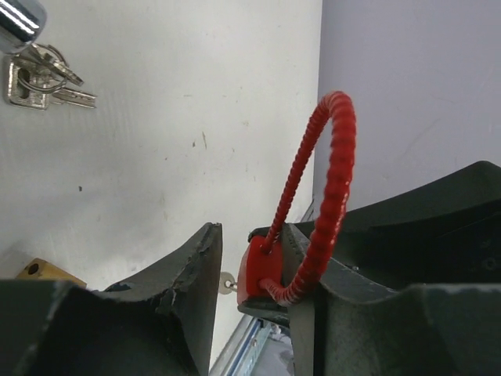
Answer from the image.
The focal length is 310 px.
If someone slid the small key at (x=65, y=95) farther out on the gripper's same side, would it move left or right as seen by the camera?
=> Left.
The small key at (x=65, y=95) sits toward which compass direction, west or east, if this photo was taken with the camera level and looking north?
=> West.
